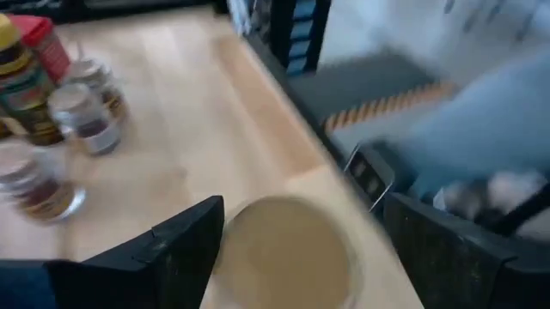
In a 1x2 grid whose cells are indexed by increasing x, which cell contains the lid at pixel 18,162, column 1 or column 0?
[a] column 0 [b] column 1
a
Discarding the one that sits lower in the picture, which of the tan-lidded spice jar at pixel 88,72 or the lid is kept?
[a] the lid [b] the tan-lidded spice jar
b
